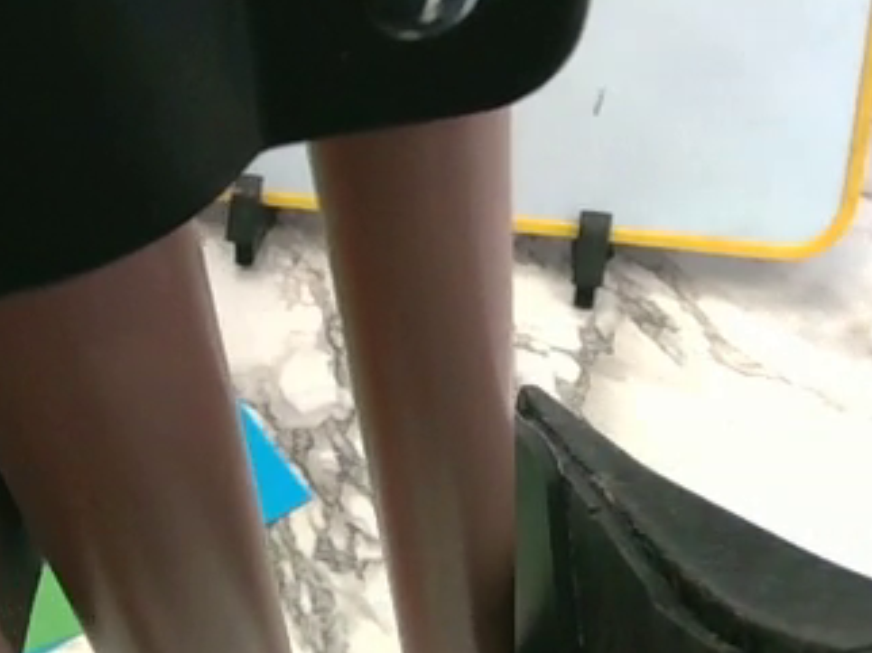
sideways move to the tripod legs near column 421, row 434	right: 1.5 centimetres
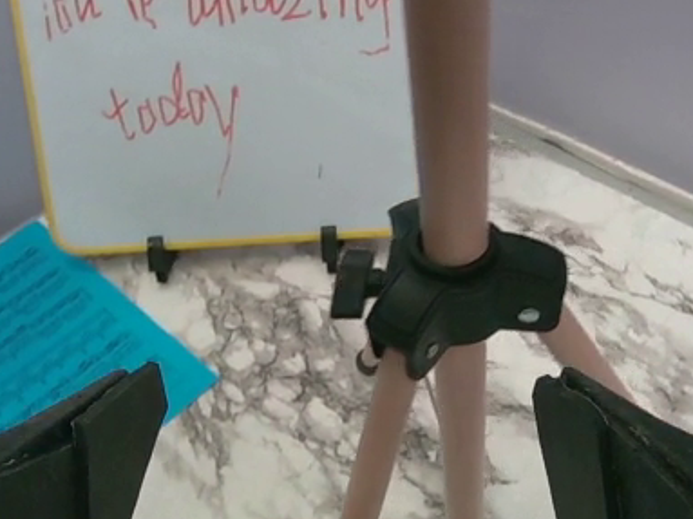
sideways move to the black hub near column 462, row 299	right: 3.0 centimetres
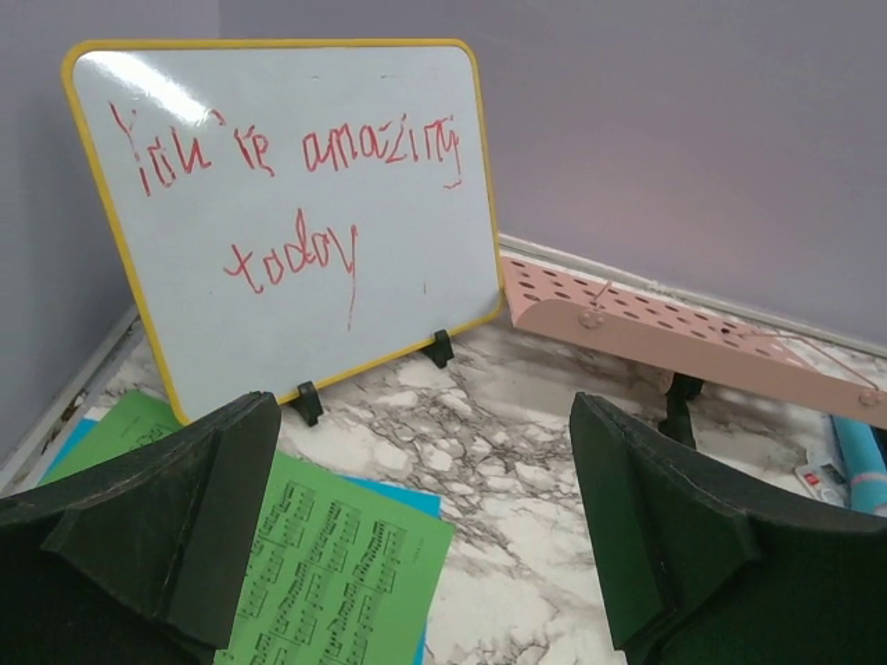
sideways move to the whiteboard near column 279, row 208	left: 12.7 centimetres
